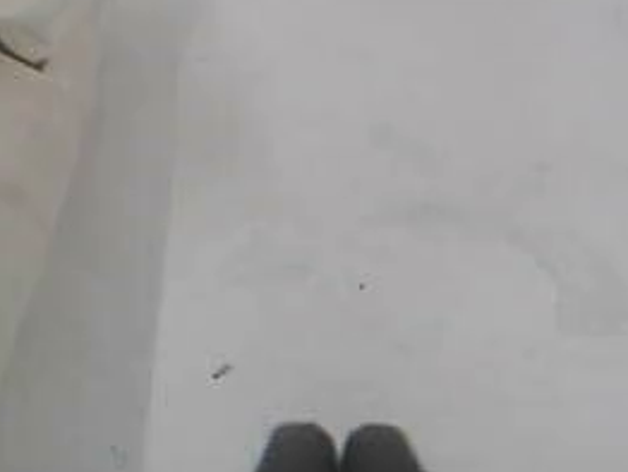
Of the two, the spot at pixel [427, 168] and the spot at pixel [133, 442], the one nearest the camera is the spot at pixel [133, 442].
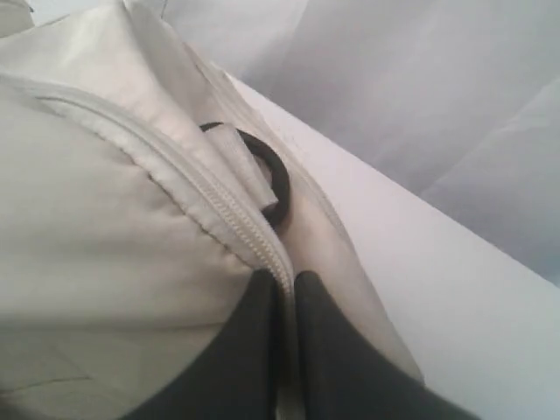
Of the two, the spot at pixel [311, 130] and the spot at pixel [433, 346], the one nearest the camera is the spot at pixel [433, 346].
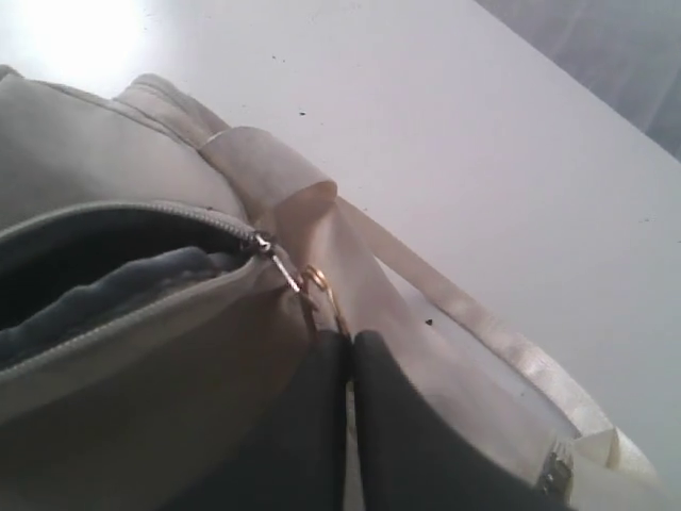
Of the two, the spot at pixel [407, 471] and the spot at pixel [605, 218], the one nearest the camera is the spot at pixel [407, 471].
